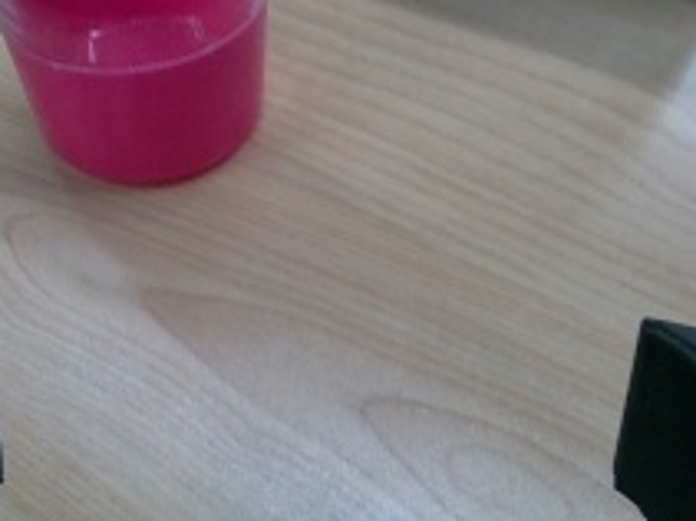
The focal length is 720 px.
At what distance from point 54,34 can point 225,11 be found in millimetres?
37

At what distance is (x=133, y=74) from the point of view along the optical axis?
153mm

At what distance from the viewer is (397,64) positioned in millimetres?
219

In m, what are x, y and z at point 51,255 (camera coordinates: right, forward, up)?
(-0.072, 0.167, 0.001)

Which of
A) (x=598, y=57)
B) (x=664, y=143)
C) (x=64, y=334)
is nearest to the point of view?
(x=64, y=334)

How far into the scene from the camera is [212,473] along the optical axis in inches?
5.41

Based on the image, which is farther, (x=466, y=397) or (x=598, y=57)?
(x=598, y=57)

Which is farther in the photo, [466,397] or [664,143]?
[664,143]

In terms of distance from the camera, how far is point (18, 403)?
5.60 inches

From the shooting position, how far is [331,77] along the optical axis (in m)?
0.214

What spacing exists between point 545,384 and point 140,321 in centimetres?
8.9

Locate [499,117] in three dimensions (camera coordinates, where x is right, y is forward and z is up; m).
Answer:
(0.040, 0.208, 0.039)

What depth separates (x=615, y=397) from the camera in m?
0.157

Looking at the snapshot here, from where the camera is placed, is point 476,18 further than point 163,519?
Yes

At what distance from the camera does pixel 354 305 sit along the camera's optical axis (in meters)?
0.165

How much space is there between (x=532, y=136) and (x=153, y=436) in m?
0.128

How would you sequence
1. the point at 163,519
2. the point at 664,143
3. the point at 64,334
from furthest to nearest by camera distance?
the point at 664,143 → the point at 64,334 → the point at 163,519

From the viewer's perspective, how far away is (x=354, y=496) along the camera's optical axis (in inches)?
5.43

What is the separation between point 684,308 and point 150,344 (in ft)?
0.394

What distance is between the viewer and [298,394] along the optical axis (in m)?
0.150

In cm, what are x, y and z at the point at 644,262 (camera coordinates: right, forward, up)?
(6.9, 18.0, -0.1)

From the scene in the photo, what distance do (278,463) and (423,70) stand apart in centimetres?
12.8

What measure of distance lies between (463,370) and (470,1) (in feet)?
0.445
